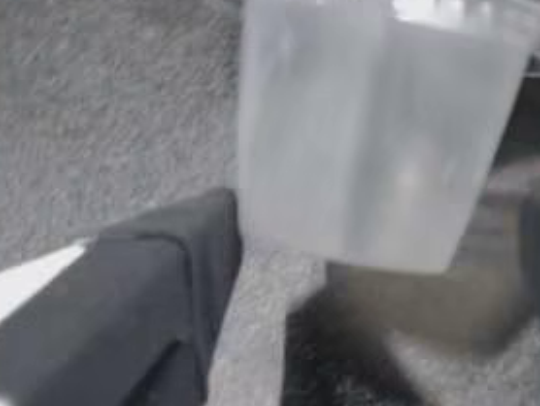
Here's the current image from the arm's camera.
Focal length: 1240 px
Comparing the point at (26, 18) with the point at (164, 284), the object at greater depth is the point at (26, 18).
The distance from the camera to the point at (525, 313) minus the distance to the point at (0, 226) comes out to -4 centimeters.
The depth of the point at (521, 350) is 15 centimeters.
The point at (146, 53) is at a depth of 19 centimeters.
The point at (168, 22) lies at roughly 19 centimeters from the camera.
